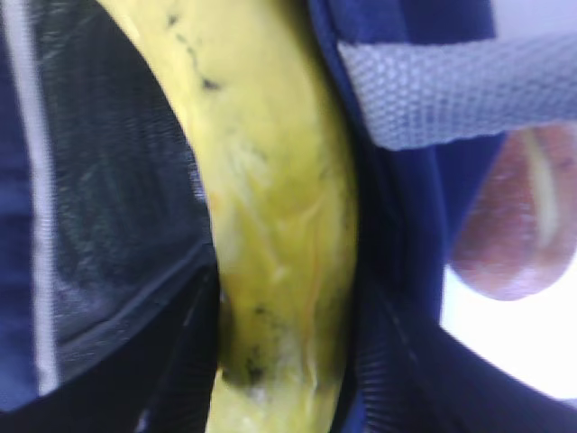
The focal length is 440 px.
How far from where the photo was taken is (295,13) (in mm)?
86

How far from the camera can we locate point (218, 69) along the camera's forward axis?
0.291 ft

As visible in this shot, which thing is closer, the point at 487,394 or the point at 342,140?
the point at 487,394

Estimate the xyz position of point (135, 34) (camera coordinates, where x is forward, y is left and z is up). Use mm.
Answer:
(92, 32, 34)

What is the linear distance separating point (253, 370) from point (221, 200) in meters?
0.040

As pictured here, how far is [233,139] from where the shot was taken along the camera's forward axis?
9.1 centimetres

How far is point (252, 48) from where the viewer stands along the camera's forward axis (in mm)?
87

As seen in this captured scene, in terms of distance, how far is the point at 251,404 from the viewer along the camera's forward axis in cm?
10.4

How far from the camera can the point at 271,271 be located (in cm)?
9.6

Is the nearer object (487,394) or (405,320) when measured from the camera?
(487,394)

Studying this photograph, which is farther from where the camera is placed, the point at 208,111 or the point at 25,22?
the point at 25,22

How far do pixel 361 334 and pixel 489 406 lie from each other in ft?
0.147

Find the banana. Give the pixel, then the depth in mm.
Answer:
[279, 207], 94 mm

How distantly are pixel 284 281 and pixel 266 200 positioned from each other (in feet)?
0.061

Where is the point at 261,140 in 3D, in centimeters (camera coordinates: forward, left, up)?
(9.1, 0.6, 1.2)

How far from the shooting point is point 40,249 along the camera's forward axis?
155 mm

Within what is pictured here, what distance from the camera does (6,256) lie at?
0.153 m

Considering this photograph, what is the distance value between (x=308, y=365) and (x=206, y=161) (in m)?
0.052
